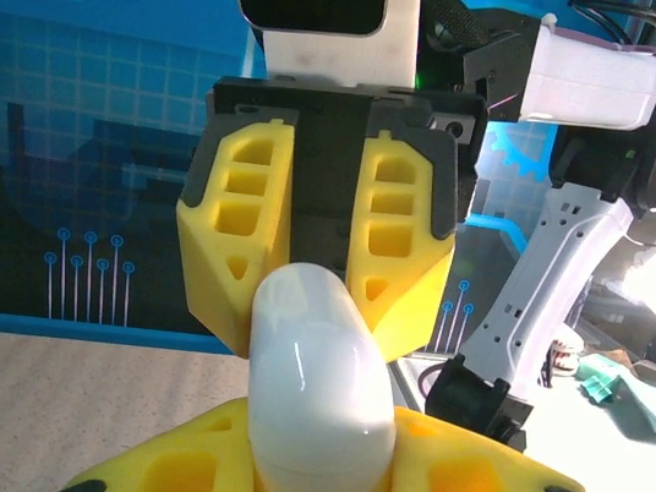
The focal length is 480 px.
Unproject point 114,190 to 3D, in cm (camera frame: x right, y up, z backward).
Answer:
(-29.9, 7.8, -65.9)

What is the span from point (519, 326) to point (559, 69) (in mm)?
215

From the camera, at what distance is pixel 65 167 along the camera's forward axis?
0.642m

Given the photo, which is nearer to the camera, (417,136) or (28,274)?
(417,136)

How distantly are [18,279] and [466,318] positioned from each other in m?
0.692

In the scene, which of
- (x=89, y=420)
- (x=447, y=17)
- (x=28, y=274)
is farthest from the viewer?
(x=28, y=274)

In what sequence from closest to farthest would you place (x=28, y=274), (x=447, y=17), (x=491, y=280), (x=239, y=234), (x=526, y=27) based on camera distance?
(x=239, y=234) → (x=447, y=17) → (x=526, y=27) → (x=28, y=274) → (x=491, y=280)

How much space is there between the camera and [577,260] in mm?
413

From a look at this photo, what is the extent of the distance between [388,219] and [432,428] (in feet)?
0.179

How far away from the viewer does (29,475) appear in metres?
0.417

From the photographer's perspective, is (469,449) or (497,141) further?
(497,141)

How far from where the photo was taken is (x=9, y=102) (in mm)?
609

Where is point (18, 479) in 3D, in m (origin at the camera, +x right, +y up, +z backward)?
(-0.278, -0.210, -0.412)

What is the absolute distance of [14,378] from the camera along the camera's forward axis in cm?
54.1

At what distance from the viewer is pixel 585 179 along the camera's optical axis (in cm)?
42.4

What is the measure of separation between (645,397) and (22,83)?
97.4 cm

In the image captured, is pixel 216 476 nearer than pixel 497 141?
Yes

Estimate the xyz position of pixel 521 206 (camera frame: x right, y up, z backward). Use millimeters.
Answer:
(301, 61, -748)

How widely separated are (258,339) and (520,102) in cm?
26.2

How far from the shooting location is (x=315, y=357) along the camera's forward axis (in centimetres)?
6.6

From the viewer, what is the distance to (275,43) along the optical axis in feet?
0.534

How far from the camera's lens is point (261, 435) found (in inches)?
2.45

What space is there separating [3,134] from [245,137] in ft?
2.114
